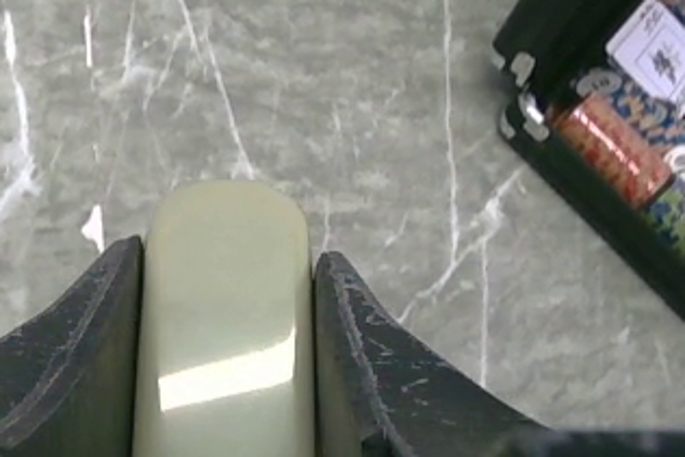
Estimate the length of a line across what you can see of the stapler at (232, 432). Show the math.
Physical size ≈ 2.6 cm
Opposite edges: (136, 429), (313, 436)
Apparent size = √((313 − 136)² + (436 − 429)²) = 177 px
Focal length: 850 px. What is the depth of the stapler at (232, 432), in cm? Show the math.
Depth = focal length × physical size / apparent size = 850 × 2.6 / 177 = 12.5 cm
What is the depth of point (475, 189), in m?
0.497
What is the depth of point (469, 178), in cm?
49.9
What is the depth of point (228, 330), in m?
0.128
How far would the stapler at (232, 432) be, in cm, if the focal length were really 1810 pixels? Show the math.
Depth = focal length × physical size / apparent size = 1810 × 2.6 / 177 = 26.6 cm
